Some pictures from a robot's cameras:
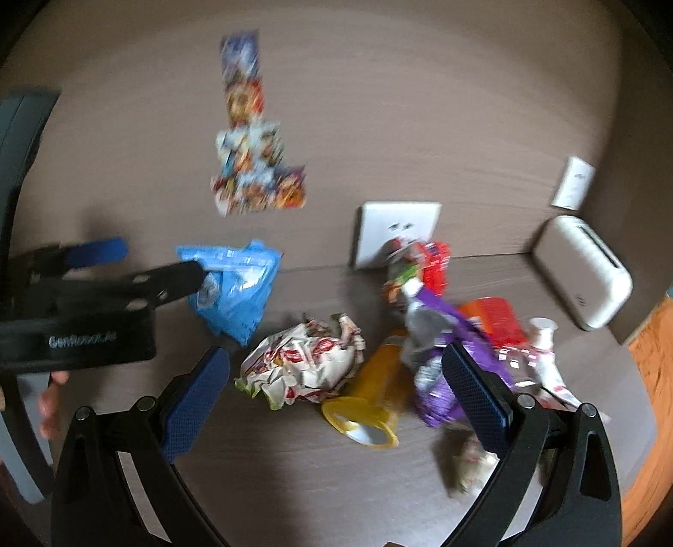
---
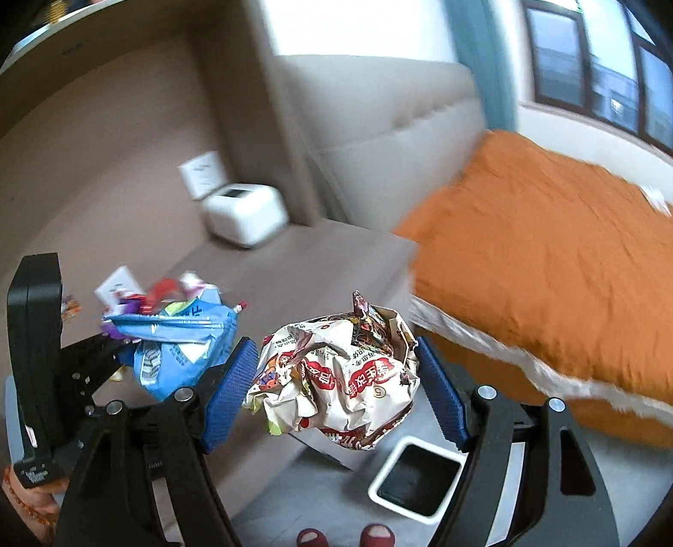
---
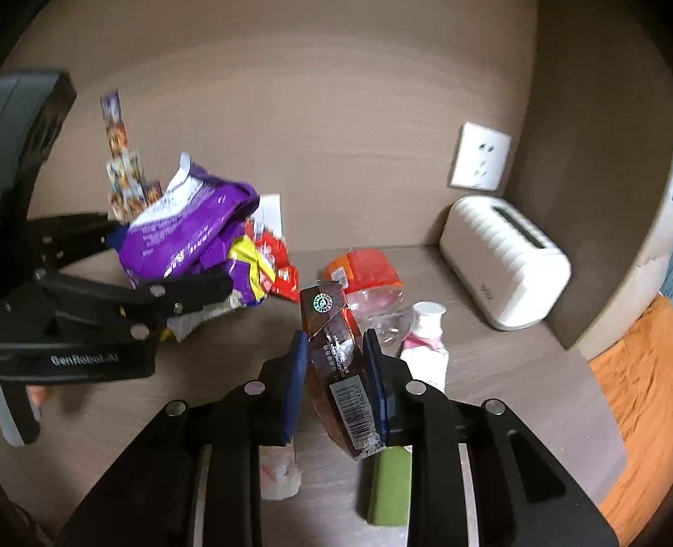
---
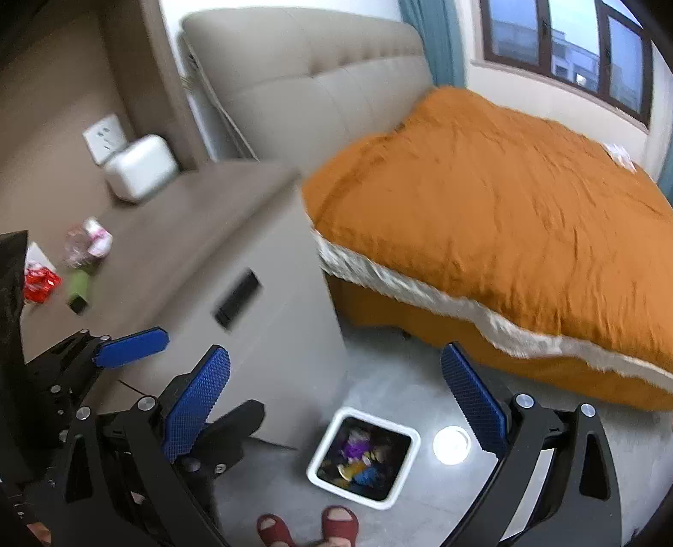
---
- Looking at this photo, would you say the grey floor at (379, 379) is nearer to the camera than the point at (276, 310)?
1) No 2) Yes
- 1
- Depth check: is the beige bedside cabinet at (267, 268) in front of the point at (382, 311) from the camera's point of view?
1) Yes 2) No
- 1
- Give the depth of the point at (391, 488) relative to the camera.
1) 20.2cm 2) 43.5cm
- 2
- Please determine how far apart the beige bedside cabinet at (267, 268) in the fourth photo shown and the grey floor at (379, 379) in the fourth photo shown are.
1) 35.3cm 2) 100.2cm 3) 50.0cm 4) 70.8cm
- 4
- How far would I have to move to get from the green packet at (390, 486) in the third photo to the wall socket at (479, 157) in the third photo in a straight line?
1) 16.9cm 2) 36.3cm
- 2
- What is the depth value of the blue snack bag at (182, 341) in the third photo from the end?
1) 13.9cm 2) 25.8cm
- 1
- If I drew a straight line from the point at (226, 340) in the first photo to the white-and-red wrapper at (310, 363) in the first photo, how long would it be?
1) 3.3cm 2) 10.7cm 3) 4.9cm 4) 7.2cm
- 2
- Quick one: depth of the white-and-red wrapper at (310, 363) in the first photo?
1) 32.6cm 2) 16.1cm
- 2
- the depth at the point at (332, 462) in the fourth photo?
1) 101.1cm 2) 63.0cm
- 2
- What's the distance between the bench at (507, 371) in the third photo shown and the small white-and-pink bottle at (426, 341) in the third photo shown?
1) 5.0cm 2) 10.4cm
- 2
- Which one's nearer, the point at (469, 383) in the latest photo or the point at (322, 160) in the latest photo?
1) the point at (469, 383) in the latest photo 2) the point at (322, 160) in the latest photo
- 1
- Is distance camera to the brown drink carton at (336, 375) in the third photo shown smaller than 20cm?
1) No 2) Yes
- 2
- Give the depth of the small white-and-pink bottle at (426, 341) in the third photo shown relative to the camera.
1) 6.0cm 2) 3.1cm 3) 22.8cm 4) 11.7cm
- 3
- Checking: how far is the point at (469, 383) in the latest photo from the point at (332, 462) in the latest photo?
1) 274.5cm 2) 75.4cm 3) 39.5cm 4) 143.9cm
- 2
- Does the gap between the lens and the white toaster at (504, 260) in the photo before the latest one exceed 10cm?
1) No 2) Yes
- 2
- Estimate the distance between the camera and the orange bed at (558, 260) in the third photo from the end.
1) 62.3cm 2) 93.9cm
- 1
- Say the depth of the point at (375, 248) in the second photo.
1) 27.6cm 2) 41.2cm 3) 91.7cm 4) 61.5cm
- 2
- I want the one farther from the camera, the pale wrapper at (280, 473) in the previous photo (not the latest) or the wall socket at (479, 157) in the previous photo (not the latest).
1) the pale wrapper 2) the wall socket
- 2
